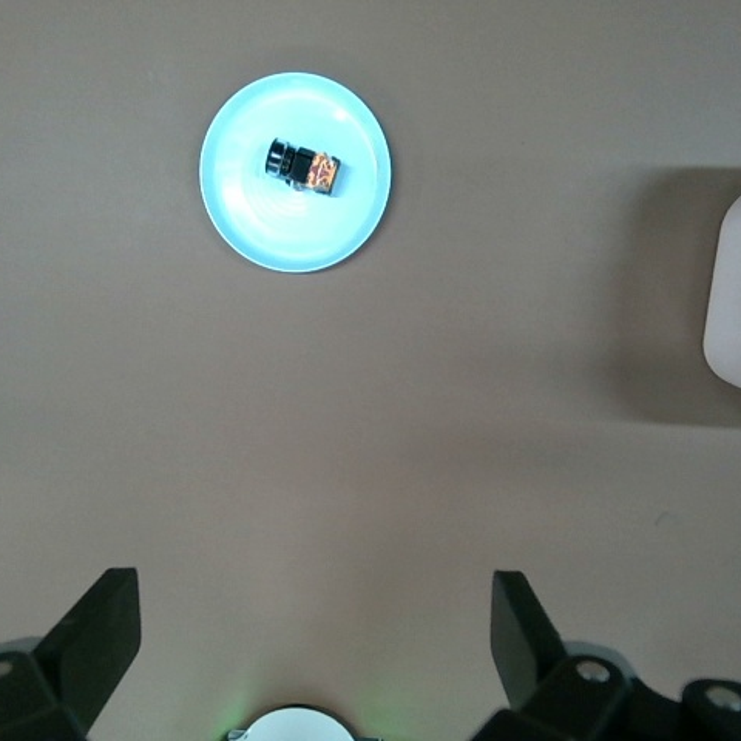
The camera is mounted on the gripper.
Q1. Looking at the picture, what's the actual width of the blue plate, in centimeters? Roughly is fine. Answer in JSON.
A1. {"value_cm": 18}

Q2. At what distance from the camera does the blue plate appear, in centimeters? Roughly is fine. Answer in JSON.
A2. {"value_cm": 60}

